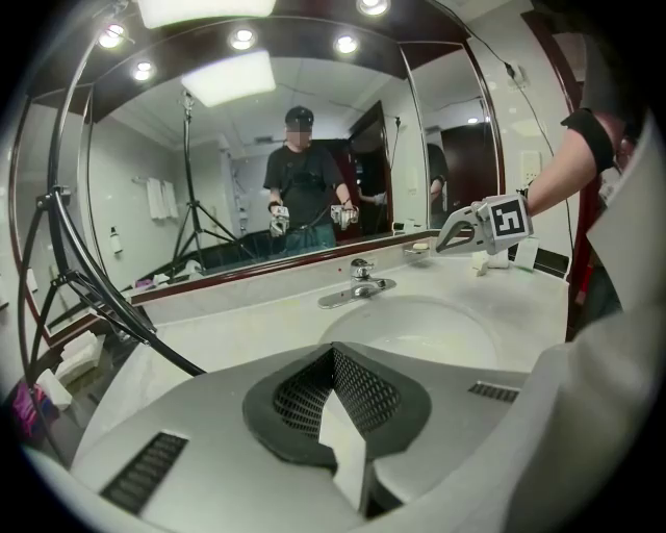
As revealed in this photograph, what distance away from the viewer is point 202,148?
3.921 ft

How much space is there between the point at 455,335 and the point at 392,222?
114.0cm

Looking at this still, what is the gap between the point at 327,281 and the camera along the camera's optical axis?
0.545m

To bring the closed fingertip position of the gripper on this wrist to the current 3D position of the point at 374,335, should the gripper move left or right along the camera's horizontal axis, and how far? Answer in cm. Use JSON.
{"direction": "right", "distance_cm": 13.1}

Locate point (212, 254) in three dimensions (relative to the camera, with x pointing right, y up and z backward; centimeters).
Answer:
(-136.3, 11.1, -156.8)

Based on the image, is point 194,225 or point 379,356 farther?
point 194,225

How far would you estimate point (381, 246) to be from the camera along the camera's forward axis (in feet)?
1.885

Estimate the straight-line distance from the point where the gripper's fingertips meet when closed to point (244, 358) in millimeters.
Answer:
305

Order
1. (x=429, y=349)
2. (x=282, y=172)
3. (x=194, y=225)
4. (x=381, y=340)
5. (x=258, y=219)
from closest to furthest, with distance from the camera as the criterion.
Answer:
(x=429, y=349) < (x=381, y=340) < (x=194, y=225) < (x=282, y=172) < (x=258, y=219)

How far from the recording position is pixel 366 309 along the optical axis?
0.446m

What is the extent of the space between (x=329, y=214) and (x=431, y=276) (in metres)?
0.838

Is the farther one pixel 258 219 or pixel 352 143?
pixel 258 219

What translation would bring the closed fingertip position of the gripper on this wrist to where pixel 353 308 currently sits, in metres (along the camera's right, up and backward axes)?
(0.054, -0.070, -0.315)

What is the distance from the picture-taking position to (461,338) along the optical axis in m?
0.330

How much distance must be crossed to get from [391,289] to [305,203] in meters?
0.848

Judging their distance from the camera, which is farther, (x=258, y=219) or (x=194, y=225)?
(x=258, y=219)

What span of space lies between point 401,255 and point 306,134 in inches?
38.26

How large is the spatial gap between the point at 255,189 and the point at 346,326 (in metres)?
2.248

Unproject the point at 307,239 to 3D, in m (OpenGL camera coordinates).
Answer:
(-0.172, 0.179, -1.142)

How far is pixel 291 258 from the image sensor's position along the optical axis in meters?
0.488

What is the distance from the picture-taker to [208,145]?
1218 millimetres

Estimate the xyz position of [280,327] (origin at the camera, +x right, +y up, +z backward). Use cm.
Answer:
(-13.0, -16.3, -37.9)

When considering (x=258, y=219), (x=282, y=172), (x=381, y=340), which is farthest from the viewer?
(x=258, y=219)

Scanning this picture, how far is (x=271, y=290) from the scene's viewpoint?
0.488m

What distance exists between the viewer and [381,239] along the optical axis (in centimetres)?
57.1

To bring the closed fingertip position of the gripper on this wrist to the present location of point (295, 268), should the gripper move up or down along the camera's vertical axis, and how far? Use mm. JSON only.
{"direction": "up", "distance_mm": 41}

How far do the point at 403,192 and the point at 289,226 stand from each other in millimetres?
898
